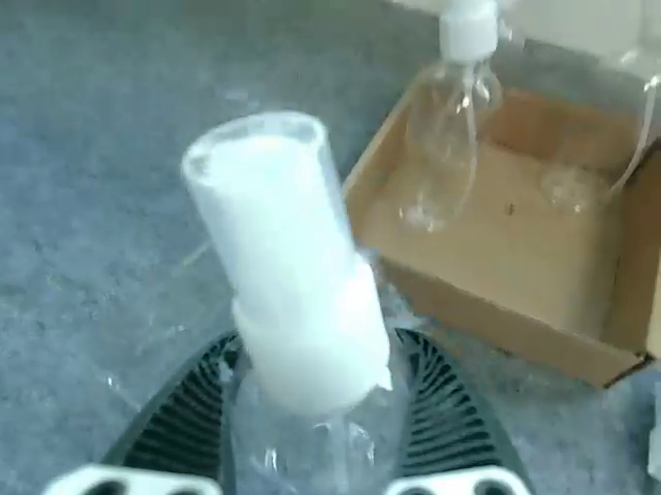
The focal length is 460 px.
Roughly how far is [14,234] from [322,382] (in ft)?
0.862

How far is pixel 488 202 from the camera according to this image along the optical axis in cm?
28.3

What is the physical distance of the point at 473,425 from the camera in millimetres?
83

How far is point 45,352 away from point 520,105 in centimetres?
29.8

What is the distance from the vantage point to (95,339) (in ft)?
0.759

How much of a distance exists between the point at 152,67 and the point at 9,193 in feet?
0.477

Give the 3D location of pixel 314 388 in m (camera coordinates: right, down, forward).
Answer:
(-0.005, 0.026, 0.088)

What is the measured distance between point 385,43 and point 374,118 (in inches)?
3.80

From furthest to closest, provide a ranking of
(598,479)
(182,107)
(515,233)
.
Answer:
(182,107)
(515,233)
(598,479)

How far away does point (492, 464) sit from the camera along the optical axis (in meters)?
0.075

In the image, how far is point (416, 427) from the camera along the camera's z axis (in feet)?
0.281

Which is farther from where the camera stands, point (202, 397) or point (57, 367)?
point (57, 367)

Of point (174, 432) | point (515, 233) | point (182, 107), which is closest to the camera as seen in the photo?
point (174, 432)

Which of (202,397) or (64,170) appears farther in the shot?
(64,170)

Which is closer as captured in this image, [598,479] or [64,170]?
[598,479]

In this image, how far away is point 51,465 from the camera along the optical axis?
19.8cm

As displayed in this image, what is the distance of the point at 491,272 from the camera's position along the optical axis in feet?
0.829

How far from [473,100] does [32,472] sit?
24.8 centimetres

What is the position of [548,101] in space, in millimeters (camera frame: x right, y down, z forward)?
(125, -89, 282)

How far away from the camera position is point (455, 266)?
255 mm

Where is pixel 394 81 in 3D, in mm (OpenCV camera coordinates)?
(40, -127, 357)

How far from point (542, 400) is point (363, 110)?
223 millimetres

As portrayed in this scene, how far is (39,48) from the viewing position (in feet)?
1.265
